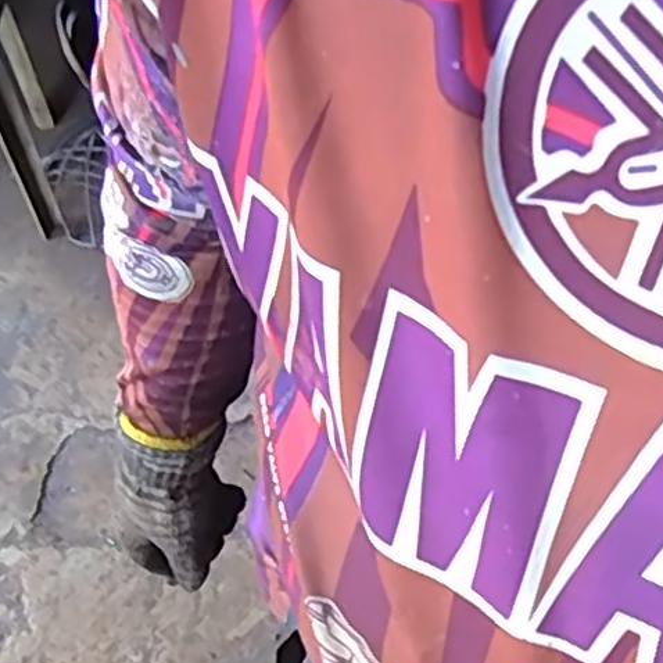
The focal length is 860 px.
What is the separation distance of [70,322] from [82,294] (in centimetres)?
6.1

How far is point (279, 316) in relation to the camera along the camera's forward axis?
0.274m

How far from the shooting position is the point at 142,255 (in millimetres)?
426

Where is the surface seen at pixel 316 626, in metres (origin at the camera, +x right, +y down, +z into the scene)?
(-0.005, 0.105, 0.300)

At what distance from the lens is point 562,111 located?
0.185 meters

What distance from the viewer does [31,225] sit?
155.5 cm

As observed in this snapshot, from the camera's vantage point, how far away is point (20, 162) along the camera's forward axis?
59.65 inches

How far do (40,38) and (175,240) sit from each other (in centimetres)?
149.5

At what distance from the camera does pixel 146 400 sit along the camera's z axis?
514mm

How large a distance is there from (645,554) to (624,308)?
0.215 feet

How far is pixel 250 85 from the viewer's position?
0.766 ft

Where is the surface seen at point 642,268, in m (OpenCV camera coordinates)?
(0.065, -0.013, 0.190)

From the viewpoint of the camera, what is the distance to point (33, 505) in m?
1.280

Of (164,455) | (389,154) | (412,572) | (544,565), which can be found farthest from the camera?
(164,455)

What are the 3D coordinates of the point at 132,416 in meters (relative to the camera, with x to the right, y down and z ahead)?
(-0.128, 0.055, 0.536)

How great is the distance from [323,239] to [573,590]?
114mm

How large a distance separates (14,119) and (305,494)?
1348mm

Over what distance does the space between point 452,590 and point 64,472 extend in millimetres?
1167

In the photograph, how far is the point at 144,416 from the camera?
0.526 meters

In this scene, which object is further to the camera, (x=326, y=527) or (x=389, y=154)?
(x=326, y=527)

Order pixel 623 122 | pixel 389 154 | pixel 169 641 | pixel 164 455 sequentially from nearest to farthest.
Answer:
pixel 623 122
pixel 389 154
pixel 164 455
pixel 169 641

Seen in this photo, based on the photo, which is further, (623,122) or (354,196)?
(354,196)

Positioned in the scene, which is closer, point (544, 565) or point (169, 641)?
point (544, 565)
